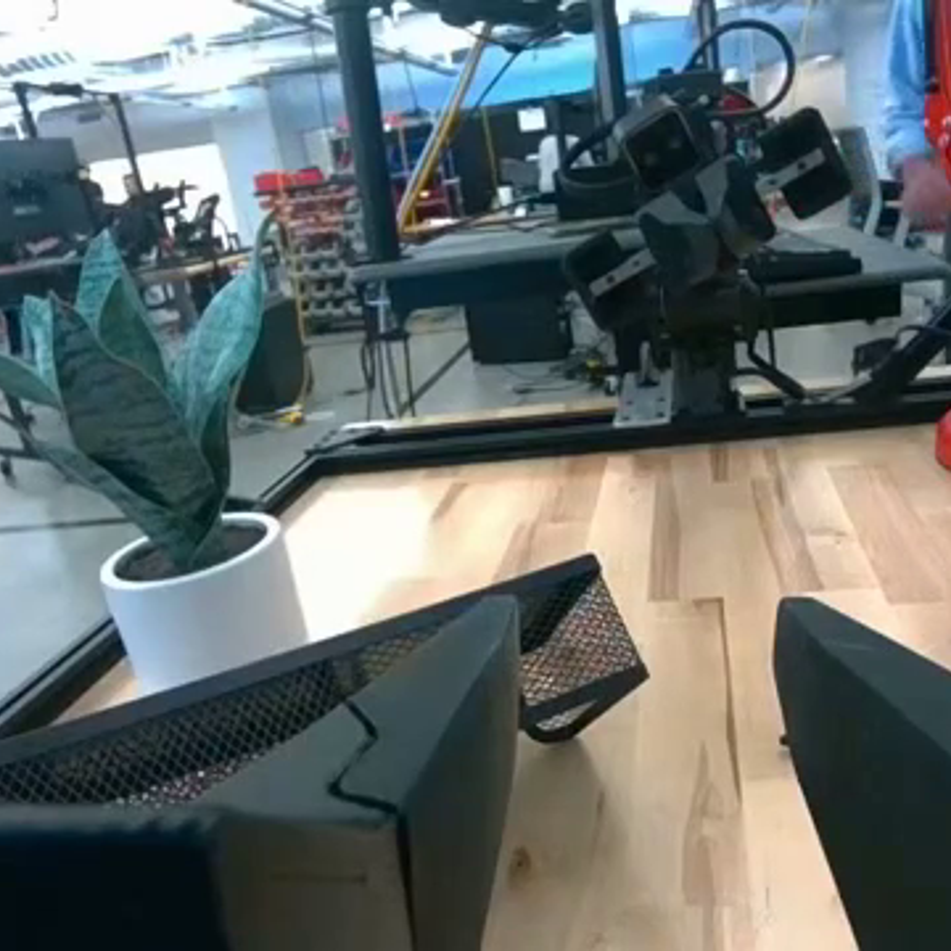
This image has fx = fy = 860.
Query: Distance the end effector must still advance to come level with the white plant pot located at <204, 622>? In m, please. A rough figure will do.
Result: 0.29 m
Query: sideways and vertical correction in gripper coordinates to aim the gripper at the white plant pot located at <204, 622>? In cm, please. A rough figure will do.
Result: 20 cm left, 16 cm down
